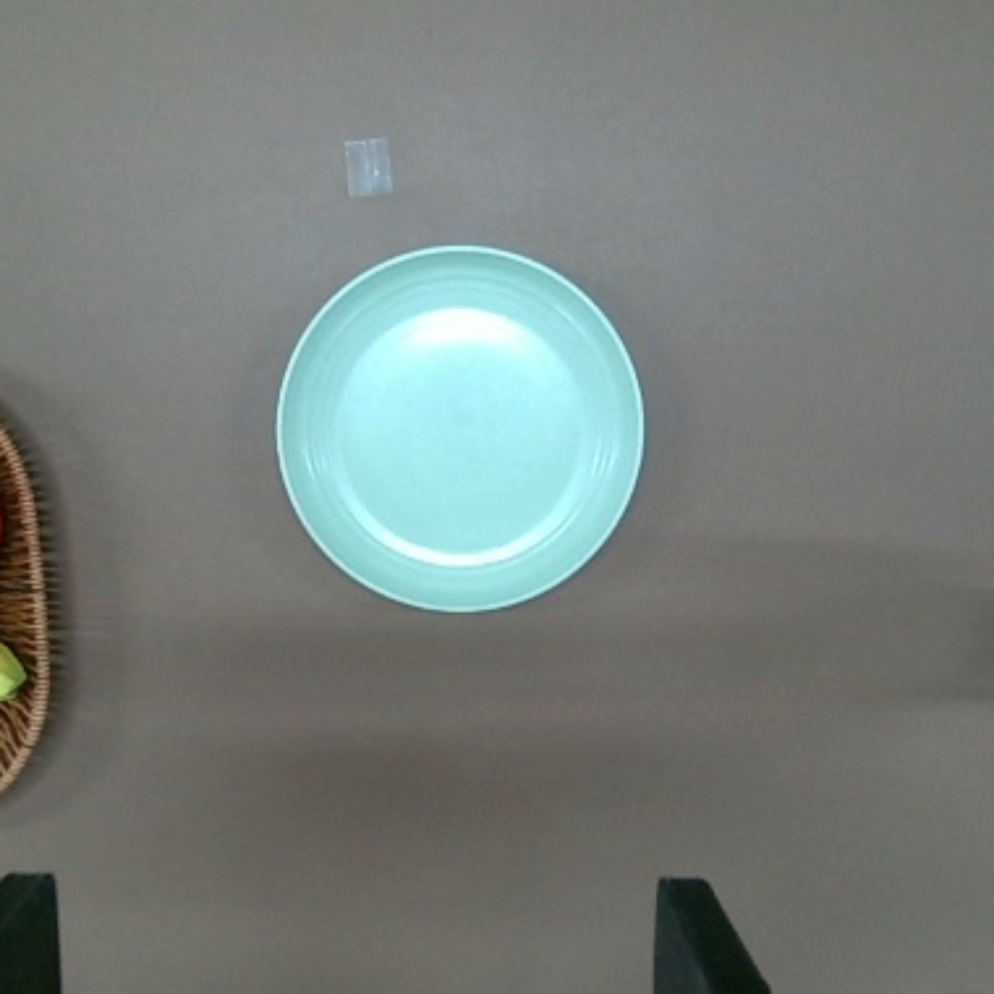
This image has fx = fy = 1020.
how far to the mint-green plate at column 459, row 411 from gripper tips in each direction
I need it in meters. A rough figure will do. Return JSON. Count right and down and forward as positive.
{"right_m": 0.03, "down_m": -0.08, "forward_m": 0.41}
